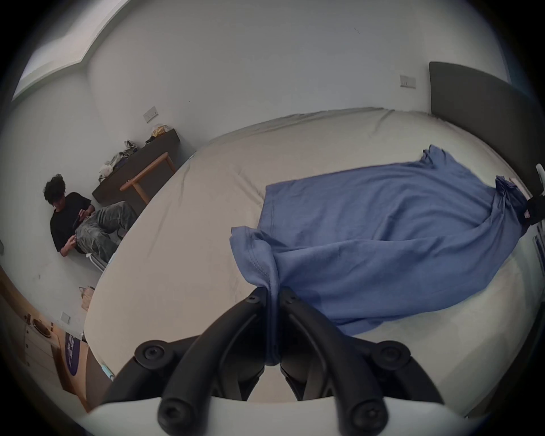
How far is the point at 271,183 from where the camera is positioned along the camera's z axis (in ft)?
1.393

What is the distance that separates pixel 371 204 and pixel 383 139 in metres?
0.400

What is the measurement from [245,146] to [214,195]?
0.383 metres

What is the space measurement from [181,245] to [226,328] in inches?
13.65

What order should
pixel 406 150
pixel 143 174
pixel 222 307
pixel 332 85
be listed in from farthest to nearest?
pixel 332 85 > pixel 143 174 > pixel 406 150 > pixel 222 307

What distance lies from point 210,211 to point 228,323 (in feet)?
1.252

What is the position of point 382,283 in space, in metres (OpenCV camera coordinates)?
(0.125, 0.074, 0.146)

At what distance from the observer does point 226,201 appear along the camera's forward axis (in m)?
0.421

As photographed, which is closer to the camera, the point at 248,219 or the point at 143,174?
the point at 248,219

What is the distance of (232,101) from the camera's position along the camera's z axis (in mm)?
973

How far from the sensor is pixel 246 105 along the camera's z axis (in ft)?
3.269

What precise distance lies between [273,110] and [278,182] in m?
0.922

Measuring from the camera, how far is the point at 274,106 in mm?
998

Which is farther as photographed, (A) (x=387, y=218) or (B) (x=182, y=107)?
(B) (x=182, y=107)

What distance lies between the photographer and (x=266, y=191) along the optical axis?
0.402m

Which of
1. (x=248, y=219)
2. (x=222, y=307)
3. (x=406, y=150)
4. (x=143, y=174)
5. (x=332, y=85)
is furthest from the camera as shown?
(x=332, y=85)

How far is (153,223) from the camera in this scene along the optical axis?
0.468 meters

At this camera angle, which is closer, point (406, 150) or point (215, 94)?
point (406, 150)

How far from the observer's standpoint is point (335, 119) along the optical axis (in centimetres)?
76.6

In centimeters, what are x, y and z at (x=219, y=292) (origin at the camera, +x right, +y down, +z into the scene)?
(-8.8, 12.2, 24.0)

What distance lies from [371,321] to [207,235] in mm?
345

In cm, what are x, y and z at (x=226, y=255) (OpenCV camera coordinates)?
(-8.8, 7.0, 29.2)

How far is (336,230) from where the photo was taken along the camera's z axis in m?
0.266
